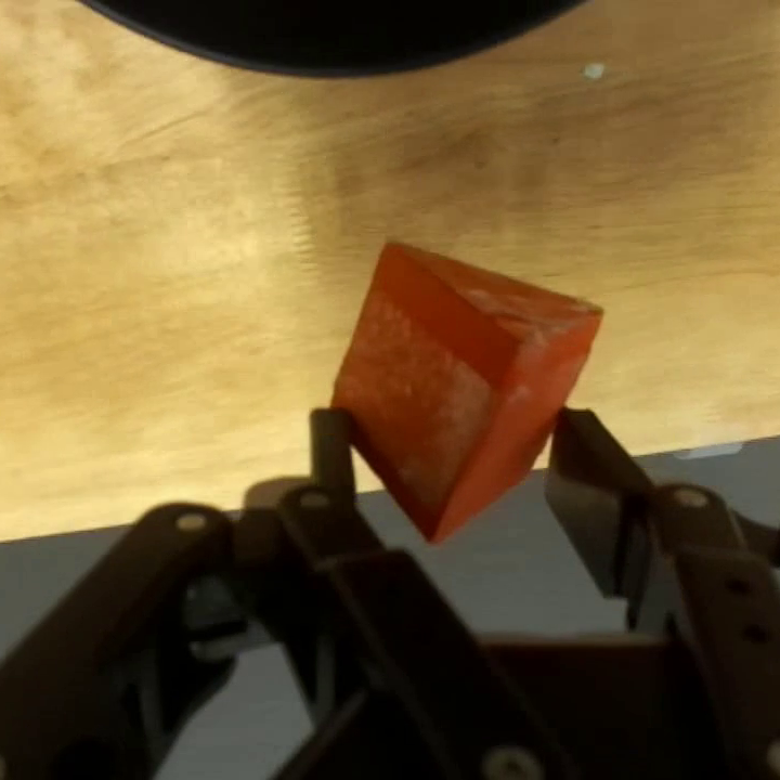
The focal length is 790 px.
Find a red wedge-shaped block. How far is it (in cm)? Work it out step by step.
Position in the image: (449, 379)
Edges: (409, 515), (495, 274)
Apparent size = √((495 − 409)² + (515 − 274)²) = 256 px
Real size ≈ 4.7 cm
Distance = focal length × real size / apparent size = 790 × 4.7 / 256 = 14.5 cm
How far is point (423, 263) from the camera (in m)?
0.14
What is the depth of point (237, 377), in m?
0.28
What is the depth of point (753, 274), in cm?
25.2
